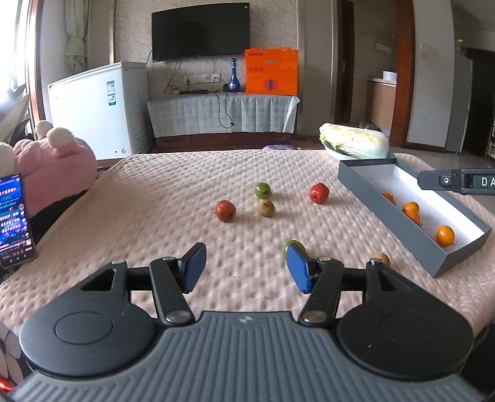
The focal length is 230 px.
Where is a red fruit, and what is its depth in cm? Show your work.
Location: (224, 210)
Edge pixels: (221, 220), (229, 201)
Apparent span = sqrt((229 - 221)^2 + (220 - 201)^2) = 21 px
True span: about 3.1 cm
Distance = focal length * true span / apparent span = 230 * 3.1 / 21 = 34.0 cm
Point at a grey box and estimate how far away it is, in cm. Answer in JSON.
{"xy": [437, 260], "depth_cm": 21.0}
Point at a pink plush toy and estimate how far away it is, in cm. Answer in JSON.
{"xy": [57, 166], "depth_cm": 32.8}
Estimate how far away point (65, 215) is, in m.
0.33
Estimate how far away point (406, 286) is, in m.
0.07
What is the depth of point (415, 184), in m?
0.42
